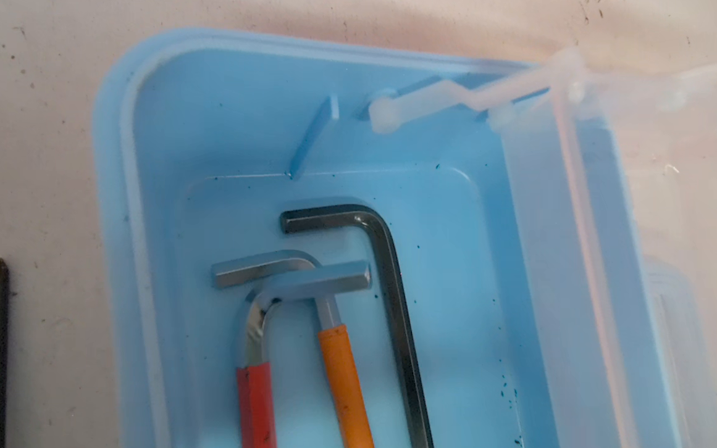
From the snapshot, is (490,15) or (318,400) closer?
(318,400)

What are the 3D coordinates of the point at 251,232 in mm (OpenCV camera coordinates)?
(-40, 4, 161)

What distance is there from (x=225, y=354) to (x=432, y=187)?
0.11 metres

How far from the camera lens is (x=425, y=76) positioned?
12.2 cm

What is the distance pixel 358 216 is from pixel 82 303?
0.330ft

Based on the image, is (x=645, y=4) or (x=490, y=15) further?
(x=645, y=4)

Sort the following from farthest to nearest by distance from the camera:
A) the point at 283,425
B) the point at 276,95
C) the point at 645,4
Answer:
the point at 645,4 → the point at 283,425 → the point at 276,95

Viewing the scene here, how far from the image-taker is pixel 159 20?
17.1 cm

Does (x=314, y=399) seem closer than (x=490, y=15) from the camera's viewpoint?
Yes

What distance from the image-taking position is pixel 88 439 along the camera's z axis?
133mm

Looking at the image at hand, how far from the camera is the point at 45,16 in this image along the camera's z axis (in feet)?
0.52

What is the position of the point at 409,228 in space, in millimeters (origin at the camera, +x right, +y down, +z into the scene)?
(24, 2, 187)

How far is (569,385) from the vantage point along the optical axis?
99mm

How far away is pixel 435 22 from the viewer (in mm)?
221

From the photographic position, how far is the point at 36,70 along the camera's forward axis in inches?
5.98

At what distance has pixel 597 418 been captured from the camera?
3.62 inches

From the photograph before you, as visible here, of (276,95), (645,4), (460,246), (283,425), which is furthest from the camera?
(645,4)

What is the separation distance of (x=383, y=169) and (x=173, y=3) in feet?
0.34

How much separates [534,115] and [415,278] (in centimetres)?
9.3

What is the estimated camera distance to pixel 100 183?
86 millimetres

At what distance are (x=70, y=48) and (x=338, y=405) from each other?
0.15 m

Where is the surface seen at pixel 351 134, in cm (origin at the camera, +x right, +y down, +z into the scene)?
(-0.2, -2.9, 14.8)
